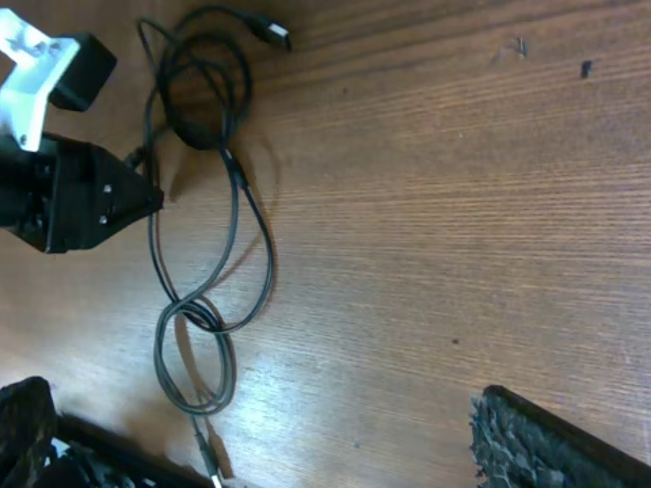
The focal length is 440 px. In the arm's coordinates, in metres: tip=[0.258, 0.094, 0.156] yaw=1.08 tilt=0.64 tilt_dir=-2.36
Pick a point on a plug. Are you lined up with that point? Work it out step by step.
Plug: pixel (267, 29)
Going straight down, the gripper lands at: (456, 247)
Offset right in the image: about -0.118 m
Offset up in the image: about 0.116 m
Image right, in the arm's axes = (cos(yaw), sin(yaw)) = (cos(1.08), sin(1.08)) = (0.471, 0.882)
Image up, in the arm's axes = (-sin(yaw), cos(yaw)) = (-0.882, 0.471)
Move = offset right * image right + offset up * image up = -0.118 * (0.471, 0.882) + 0.116 * (-0.882, 0.471) = (-0.158, -0.049) m
New position = tip + move = (0.258, 0.094) + (-0.158, -0.049) = (0.100, 0.045) m
Distance to move = sqrt((-0.158)^2 + (-0.049)^2) = 0.165 m
Lined up (within 0.02 m)? 0.165 >= 0.02, so no
